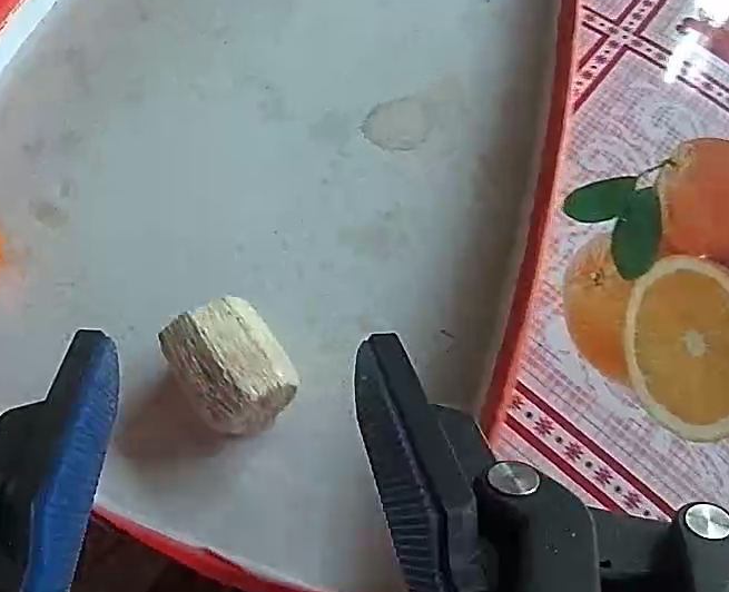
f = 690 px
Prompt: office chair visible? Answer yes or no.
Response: no

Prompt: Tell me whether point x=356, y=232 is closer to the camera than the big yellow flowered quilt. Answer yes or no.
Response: not found

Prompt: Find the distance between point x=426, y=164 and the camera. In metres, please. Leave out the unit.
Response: 0.190

